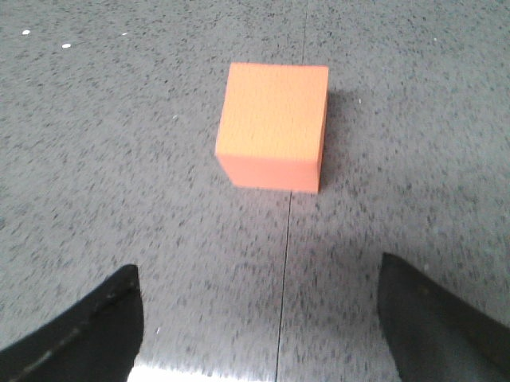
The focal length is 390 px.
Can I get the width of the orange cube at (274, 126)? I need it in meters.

Approximately 0.061 m.

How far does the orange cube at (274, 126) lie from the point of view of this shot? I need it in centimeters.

Approximately 22.7 cm.

